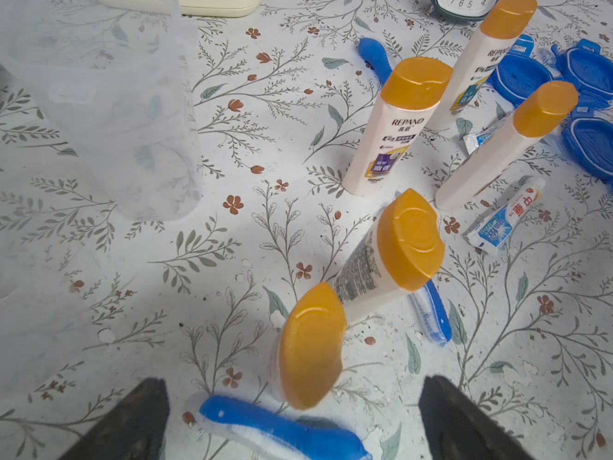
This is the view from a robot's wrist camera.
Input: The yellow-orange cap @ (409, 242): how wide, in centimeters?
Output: approx. 3.0 cm
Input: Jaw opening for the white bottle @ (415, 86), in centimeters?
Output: approx. 3.5 cm
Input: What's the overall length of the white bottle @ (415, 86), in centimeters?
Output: approx. 11.2 cm
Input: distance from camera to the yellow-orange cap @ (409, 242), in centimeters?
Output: approx. 13.2 cm
